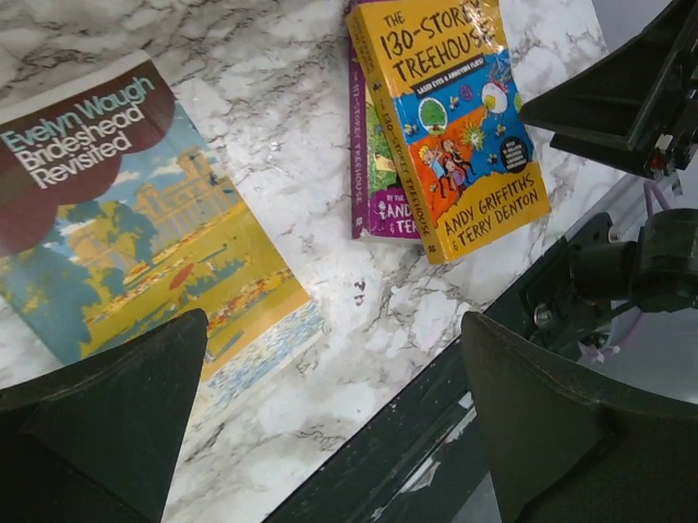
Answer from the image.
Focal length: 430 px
In the image, the sideways direction away from the yellow book @ (x=434, y=62) for the gripper is left.
Relative to the yellow book @ (x=434, y=62), the purple book @ (x=382, y=213) is, in the camera's directions, 1.6 inches to the left, 4.6 inches down and 0.3 inches back.
